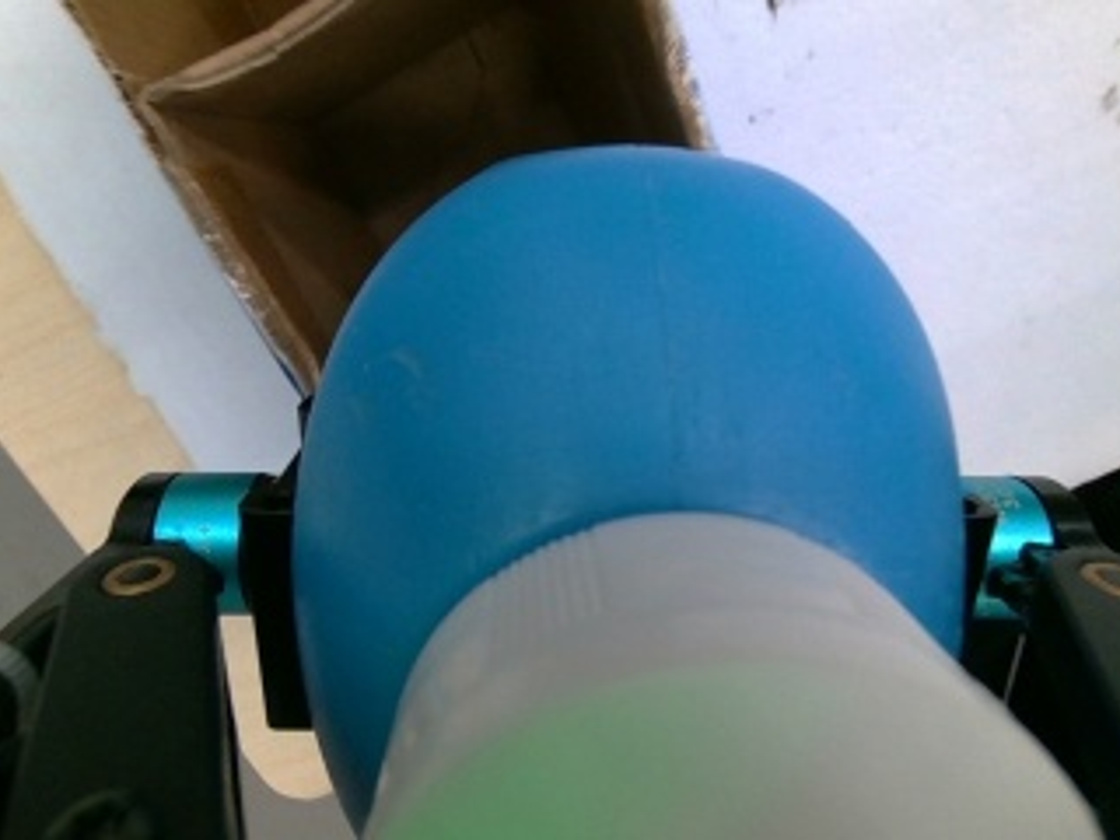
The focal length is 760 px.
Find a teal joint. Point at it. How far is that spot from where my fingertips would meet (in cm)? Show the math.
Where the fingertips would meet: at (583, 462), depth ≈ 11.2 cm
Teal joint: at (197, 519), depth ≈ 9.9 cm
Ahead = object depth - fingertip depth = 9.9 - 11.2 = -1.3 cm
Right of the fingertips ≈ -5.2 cm
Down from the fingertips ≈ 0.7 cm
Straight-line distance = √(ahead² + right² + down²) = √((-1.3)² + (-5.2)² + 0.7²) = 5.4 cm
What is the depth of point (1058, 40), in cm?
29.9
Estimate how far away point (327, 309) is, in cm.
19.8
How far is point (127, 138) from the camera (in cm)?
31.1
